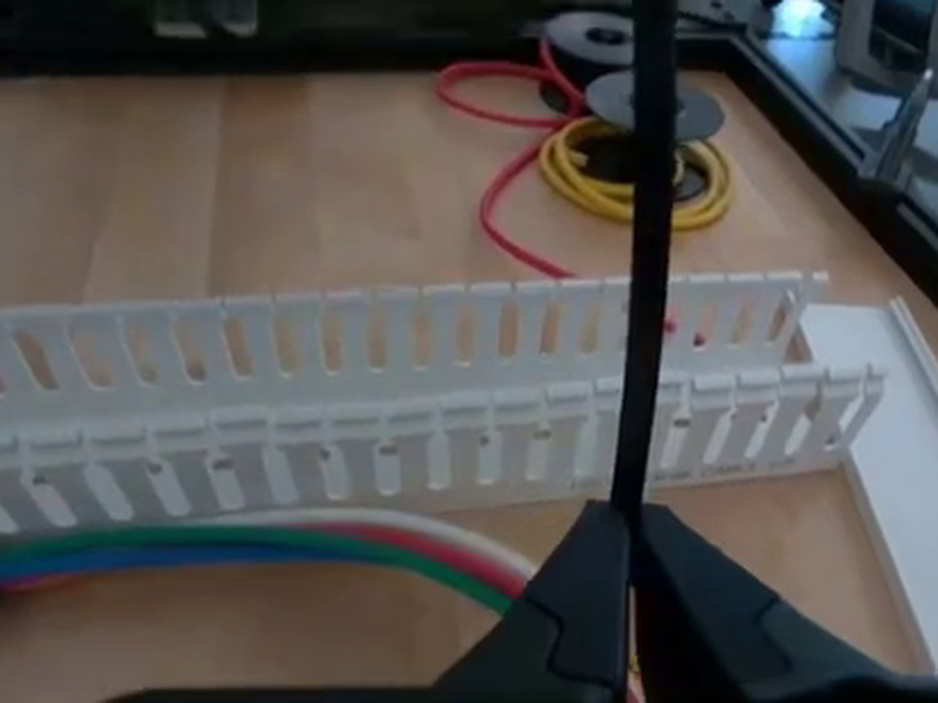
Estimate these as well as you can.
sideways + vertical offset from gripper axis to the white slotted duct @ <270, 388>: 4.0 inches left / 0.9 inches down
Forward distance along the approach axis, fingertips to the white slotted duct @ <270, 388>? 5.2 inches
